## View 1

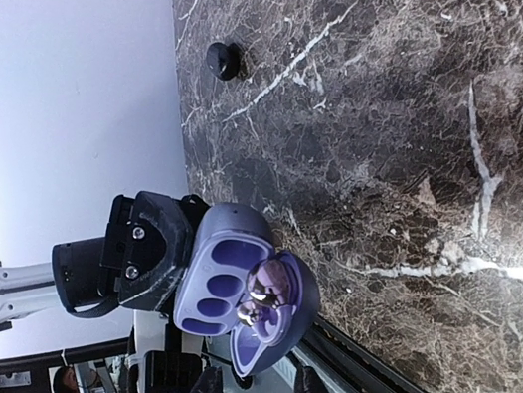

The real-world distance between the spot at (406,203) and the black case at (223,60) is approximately 0.264m.
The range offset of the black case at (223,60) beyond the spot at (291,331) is 0.252m.
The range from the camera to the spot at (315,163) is 0.263m.
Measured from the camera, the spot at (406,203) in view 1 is 0.183m away.
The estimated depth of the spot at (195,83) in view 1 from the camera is 0.542m.
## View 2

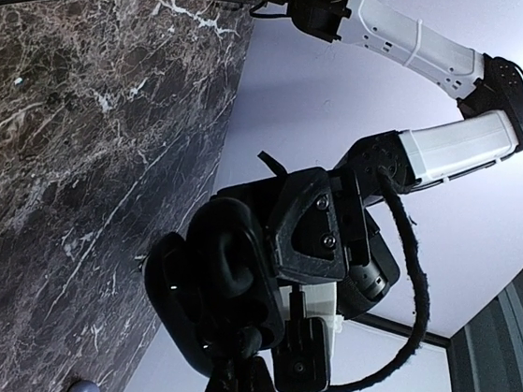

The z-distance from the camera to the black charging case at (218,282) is 0.096m.
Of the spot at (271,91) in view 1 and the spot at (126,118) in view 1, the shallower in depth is the spot at (271,91) in view 1.
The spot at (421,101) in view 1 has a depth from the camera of 0.160m.
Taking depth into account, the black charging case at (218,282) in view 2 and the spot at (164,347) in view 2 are 0.728m apart.
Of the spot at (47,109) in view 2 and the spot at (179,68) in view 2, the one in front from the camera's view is the spot at (47,109) in view 2.
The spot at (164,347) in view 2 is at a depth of 0.699m.
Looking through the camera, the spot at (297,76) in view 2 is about 0.632m away.
